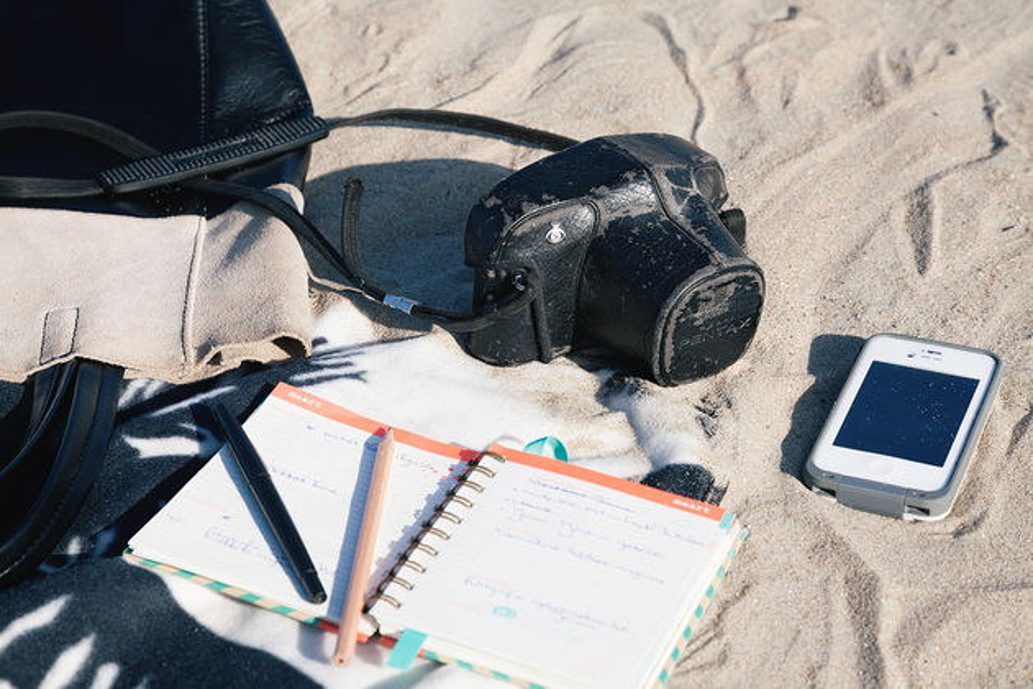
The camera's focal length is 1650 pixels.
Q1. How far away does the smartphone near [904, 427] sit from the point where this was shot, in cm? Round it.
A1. 77 cm

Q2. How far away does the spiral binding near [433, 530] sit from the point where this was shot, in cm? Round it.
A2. 71 cm

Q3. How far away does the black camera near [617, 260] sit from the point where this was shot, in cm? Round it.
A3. 79 cm

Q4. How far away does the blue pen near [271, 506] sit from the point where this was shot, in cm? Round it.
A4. 72 cm

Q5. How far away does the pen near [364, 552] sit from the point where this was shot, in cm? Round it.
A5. 70 cm

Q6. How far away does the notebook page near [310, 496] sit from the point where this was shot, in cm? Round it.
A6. 73 cm

